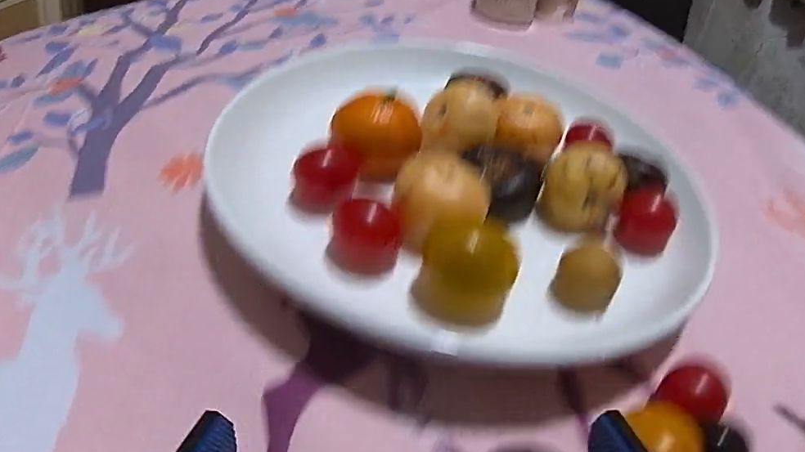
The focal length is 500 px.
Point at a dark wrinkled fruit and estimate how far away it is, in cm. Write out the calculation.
Location: (510, 176)
Edges: (494, 146), (527, 216)
Size in the image = √((527 - 494)² + (216 - 146)²) = 77 px
True size ≈ 3.8 cm
Depth = focal length × true size / size in the image = 500 × 3.8 / 77 = 24.7 cm
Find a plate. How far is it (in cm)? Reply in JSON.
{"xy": [284, 110], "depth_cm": 26.5}
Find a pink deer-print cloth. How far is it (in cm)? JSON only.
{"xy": [29, 302], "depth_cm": 18.1}
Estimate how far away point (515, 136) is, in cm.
25.8
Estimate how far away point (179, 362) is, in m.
0.176
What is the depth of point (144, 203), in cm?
23.3
